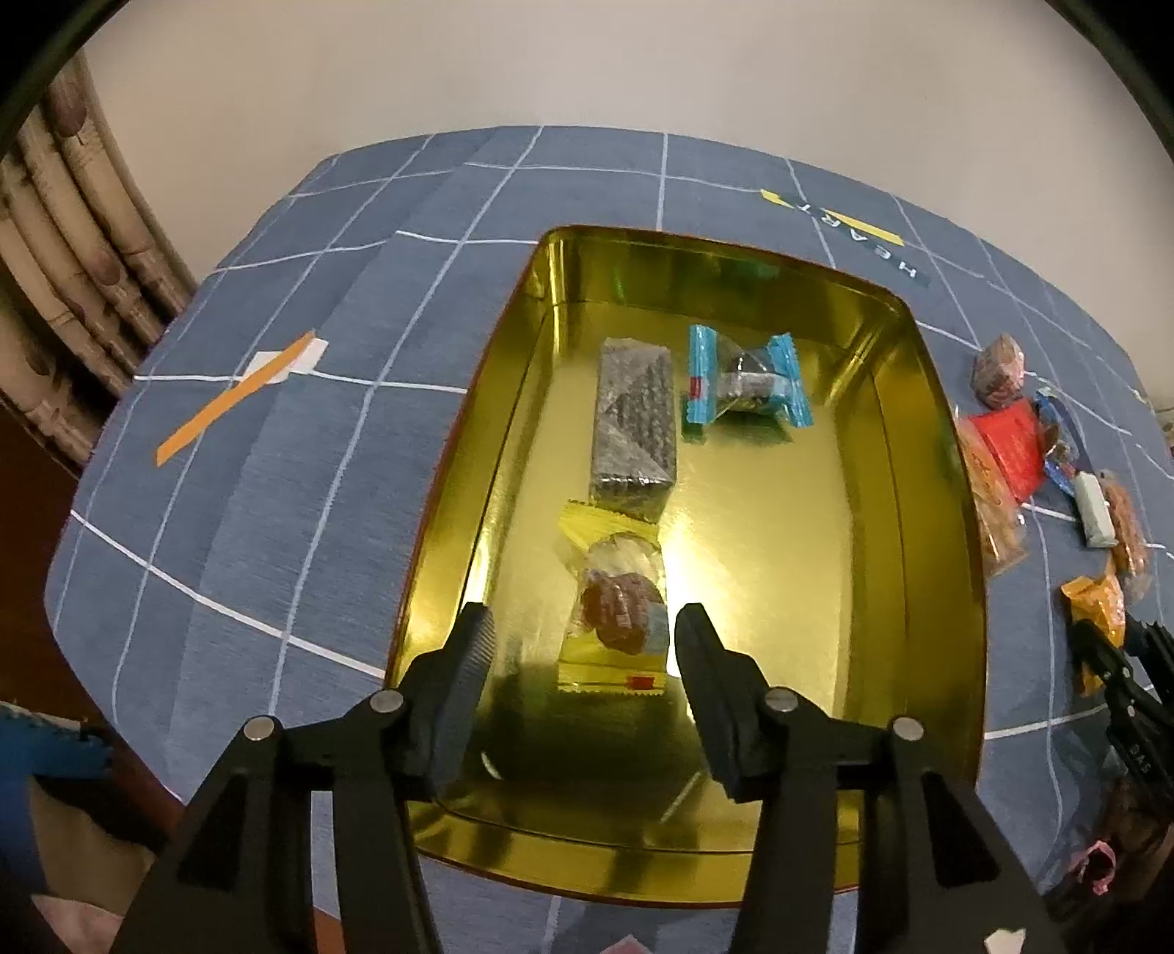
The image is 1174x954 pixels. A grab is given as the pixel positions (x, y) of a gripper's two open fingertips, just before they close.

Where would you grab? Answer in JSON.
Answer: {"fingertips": [[664, 355], [825, 422]]}

